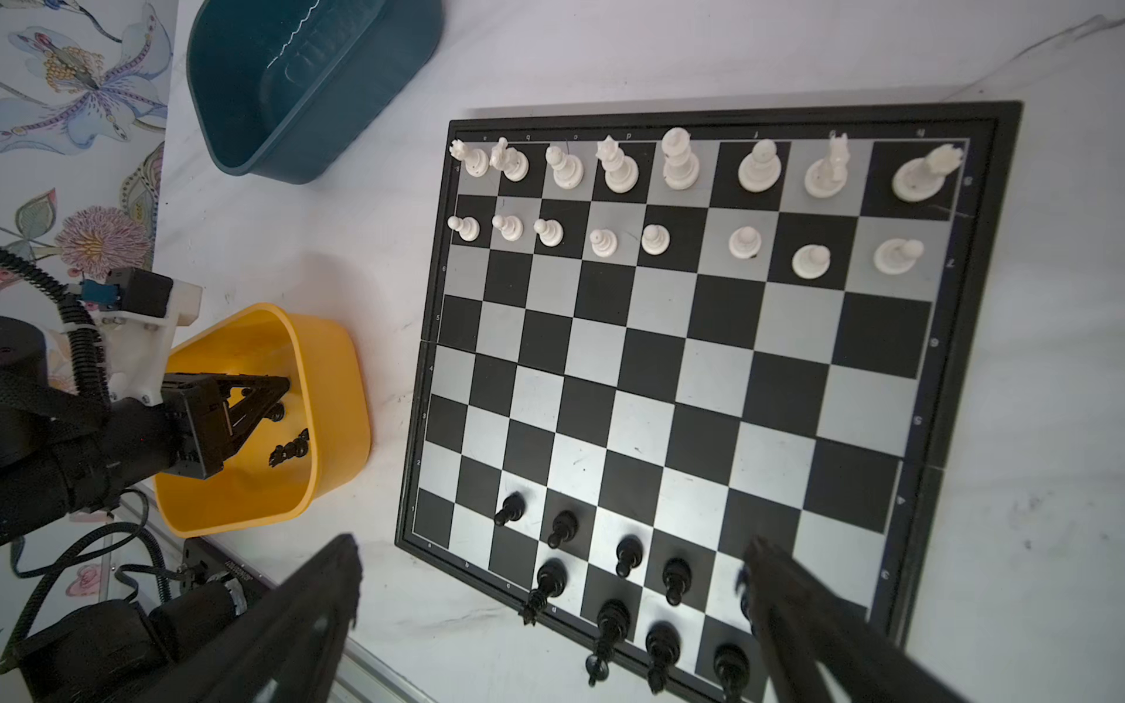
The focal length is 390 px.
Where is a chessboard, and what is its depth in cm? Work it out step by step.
Pixel: (709, 391)
Endpoints: (420, 346), (955, 414)
Size in the image = √((955 − 420)² + (414 − 346)²) = 539 px
Actual size ≈ 31.5 cm
Depth = focal length × actual size ÷ size in the image = 390 × 31.5 ÷ 539 = 22.8 cm
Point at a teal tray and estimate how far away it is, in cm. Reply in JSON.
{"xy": [299, 69], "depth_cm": 40.3}
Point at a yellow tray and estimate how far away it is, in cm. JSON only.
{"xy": [263, 343], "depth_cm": 39.8}
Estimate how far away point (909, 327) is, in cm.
19.0
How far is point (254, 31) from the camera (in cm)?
38.2
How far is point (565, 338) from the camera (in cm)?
26.0
